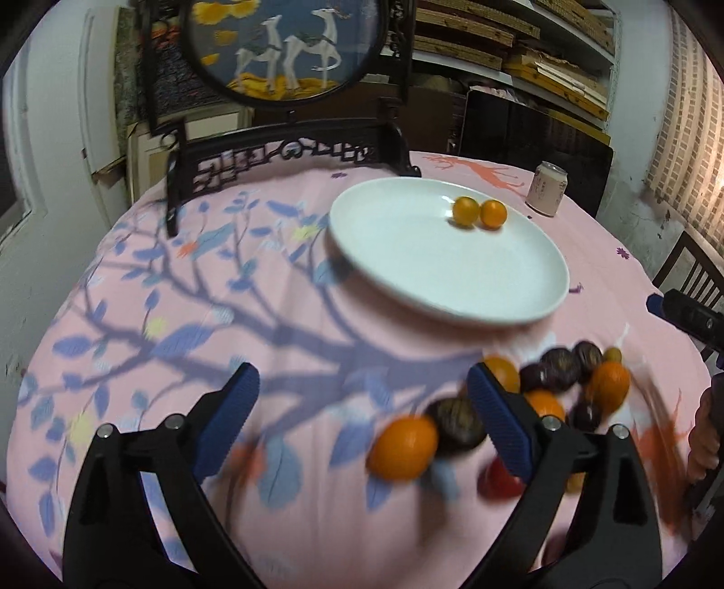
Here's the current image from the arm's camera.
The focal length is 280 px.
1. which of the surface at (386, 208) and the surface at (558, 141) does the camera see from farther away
The surface at (558, 141) is further away.
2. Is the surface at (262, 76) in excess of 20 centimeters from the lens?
yes
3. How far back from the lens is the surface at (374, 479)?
Its depth is about 12.7 centimeters.
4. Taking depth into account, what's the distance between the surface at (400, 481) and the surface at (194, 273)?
Straight line: 24.3 centimeters.
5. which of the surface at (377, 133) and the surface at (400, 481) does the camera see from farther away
I think the surface at (377, 133).
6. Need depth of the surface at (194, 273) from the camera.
Looks like 23.4 centimeters.
